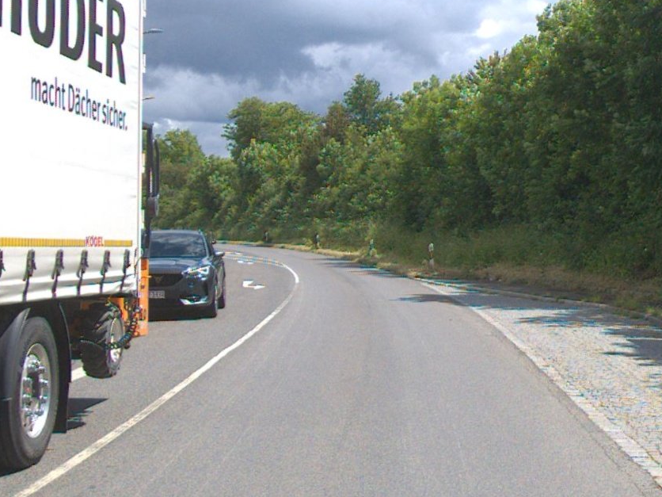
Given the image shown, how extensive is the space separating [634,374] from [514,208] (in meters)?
31.2

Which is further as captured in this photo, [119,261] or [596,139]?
[596,139]

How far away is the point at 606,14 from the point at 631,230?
16.8ft

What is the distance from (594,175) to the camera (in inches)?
1254

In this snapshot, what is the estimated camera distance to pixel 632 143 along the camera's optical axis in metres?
28.3

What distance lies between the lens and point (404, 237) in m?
60.1

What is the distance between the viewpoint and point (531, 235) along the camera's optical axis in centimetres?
4003

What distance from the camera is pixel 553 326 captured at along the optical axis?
20.0 metres

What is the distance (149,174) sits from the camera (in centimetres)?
1112

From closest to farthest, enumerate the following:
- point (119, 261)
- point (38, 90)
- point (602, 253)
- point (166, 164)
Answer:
point (38, 90), point (119, 261), point (166, 164), point (602, 253)

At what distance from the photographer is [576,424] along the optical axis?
33.2ft

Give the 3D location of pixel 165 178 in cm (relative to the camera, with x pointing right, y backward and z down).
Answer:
(-157, -1256, -64)

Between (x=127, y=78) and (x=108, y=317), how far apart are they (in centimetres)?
184

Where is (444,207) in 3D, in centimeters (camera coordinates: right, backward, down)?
(486, -5461, -167)

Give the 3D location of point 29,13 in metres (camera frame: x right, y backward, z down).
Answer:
(-1.84, -8.21, -1.39)

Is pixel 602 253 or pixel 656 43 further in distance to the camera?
pixel 602 253

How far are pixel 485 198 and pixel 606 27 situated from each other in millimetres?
18977

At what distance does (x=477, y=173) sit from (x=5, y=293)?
134 ft

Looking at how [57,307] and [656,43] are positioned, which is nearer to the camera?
[57,307]

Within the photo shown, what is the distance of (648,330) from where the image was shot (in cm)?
1913

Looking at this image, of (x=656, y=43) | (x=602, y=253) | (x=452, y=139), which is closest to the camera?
(x=656, y=43)

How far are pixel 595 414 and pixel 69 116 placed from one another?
4864 millimetres

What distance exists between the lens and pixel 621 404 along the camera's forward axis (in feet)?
37.2
